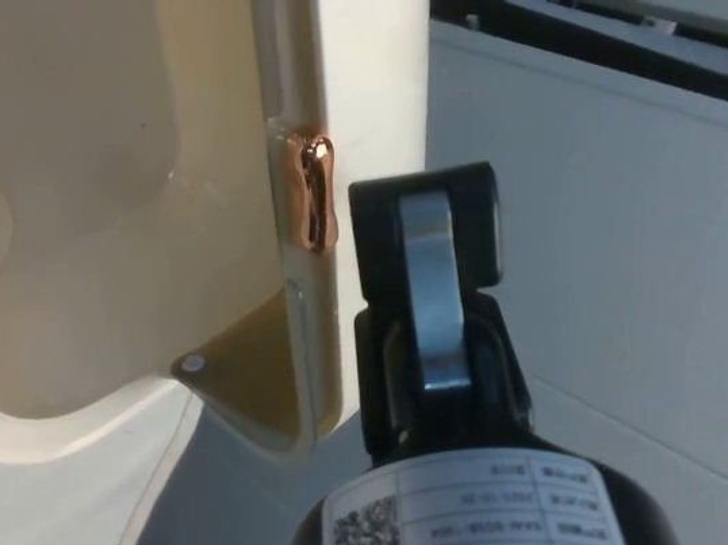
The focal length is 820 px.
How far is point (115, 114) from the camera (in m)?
0.507
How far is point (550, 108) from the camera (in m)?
1.062
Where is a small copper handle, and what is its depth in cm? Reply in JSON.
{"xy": [309, 148], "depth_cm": 25.4}
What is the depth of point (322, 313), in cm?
29.9
